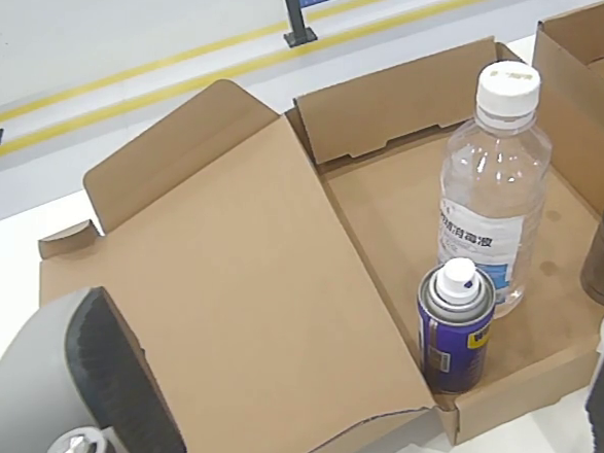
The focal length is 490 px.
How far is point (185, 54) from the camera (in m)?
2.191
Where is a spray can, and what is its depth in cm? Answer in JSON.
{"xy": [456, 298], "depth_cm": 26.5}
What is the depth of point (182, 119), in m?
0.428
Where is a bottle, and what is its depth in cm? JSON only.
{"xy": [497, 159], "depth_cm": 26.3}
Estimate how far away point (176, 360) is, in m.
0.353
